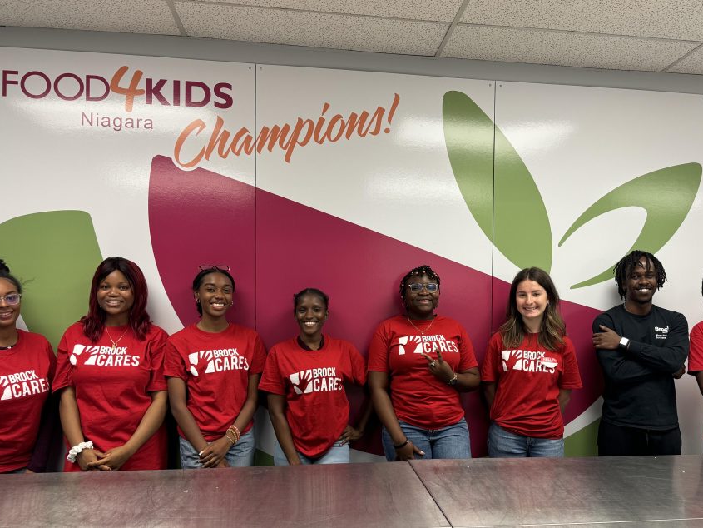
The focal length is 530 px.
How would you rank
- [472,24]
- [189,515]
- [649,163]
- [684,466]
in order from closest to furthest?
[189,515] → [684,466] → [472,24] → [649,163]

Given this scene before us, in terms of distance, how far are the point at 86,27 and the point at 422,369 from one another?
265cm

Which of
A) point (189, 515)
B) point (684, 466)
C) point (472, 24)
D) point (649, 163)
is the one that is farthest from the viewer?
point (649, 163)

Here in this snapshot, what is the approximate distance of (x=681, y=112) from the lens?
10.9 ft

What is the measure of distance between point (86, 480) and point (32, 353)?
1.32m

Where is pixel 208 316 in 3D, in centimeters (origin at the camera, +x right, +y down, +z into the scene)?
(-76, 28, 287)

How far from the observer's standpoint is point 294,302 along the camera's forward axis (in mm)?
2903

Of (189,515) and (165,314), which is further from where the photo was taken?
(165,314)

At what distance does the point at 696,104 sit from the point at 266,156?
2.80 m

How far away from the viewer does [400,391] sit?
292cm

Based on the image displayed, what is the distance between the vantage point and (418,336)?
2.94 m

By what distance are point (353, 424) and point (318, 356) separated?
0.54m

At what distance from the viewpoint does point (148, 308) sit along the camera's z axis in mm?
3054

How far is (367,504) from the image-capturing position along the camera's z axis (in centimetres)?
145

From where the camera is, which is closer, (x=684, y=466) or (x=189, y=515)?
(x=189, y=515)

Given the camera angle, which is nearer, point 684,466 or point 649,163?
point 684,466

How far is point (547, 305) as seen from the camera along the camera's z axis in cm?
296

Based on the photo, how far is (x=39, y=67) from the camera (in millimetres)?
3027

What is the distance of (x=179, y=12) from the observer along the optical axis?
282 centimetres

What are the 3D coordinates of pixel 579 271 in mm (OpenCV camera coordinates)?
(1440, 50, 3258)

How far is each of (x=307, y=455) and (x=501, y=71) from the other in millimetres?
2541

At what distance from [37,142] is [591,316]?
3.40 meters

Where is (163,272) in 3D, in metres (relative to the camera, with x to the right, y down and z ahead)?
(-1.06, 0.05, 3.06)
